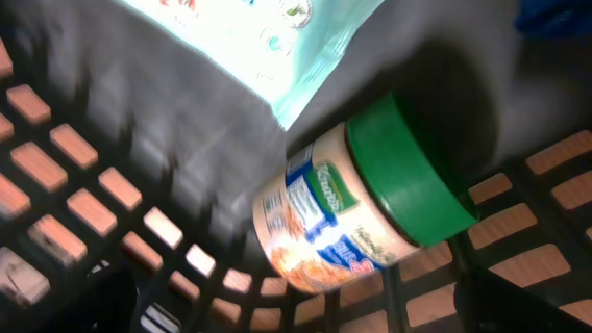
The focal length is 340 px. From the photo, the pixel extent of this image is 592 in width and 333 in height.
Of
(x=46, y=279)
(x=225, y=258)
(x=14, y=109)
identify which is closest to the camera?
(x=46, y=279)

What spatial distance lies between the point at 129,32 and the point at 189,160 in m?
0.080

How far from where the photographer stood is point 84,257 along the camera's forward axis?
6.97 inches

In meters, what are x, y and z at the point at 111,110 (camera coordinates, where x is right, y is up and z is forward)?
(-0.114, 0.034, 0.206)

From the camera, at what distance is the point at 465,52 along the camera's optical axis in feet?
0.507

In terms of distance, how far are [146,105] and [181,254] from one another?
0.314ft

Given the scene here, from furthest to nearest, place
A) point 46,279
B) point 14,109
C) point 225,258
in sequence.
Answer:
point 225,258, point 14,109, point 46,279

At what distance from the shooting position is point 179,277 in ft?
0.685

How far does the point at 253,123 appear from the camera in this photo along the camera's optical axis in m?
0.194

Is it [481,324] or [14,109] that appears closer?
[481,324]

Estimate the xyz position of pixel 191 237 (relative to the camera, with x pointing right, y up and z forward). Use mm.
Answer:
(-70, -48, 226)

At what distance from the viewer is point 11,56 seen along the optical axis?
0.192 meters

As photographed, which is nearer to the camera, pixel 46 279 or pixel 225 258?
pixel 46 279

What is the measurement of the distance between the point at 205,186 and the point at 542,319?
19.0 centimetres

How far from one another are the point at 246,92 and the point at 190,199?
3.47 inches

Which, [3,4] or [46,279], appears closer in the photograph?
[46,279]

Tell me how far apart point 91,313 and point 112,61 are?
6.29 inches

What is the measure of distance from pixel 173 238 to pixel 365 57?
0.160 metres

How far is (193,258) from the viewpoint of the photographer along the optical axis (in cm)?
22.0

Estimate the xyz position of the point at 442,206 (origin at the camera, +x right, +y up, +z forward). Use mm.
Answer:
(59, -16, 138)

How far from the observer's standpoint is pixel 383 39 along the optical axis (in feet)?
0.522

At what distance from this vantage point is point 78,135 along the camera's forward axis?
0.205 metres

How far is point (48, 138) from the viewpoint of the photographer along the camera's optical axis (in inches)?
7.55
